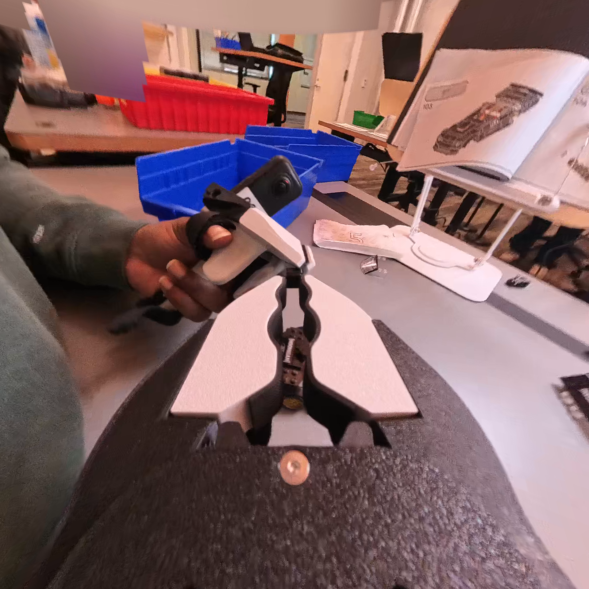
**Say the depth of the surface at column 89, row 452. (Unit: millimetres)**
176

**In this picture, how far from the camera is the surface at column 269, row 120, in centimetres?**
343

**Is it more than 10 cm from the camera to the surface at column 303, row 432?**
Yes

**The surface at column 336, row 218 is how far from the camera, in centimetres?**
57

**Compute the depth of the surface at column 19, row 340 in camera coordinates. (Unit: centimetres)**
14

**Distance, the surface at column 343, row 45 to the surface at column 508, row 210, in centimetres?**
403

